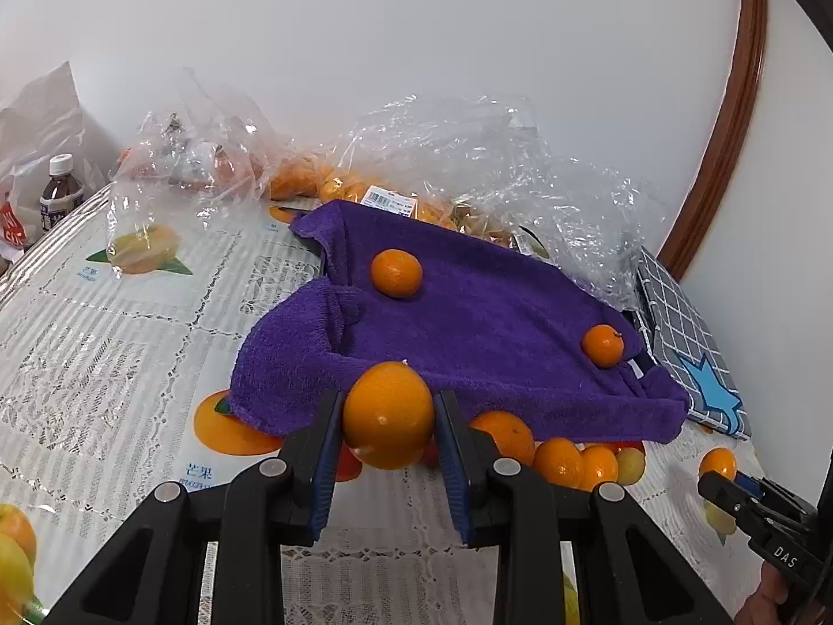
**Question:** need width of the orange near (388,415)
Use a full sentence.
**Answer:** Edge to edge, the orange near (388,415) spans 2.8 cm.

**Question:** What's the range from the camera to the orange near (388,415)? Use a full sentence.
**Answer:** From the viewpoint of this photo, the orange near (388,415) is 10.2 cm away.

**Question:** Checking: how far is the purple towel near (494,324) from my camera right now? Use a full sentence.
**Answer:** Seen from the camera, the purple towel near (494,324) lies at a depth of 29.5 cm.

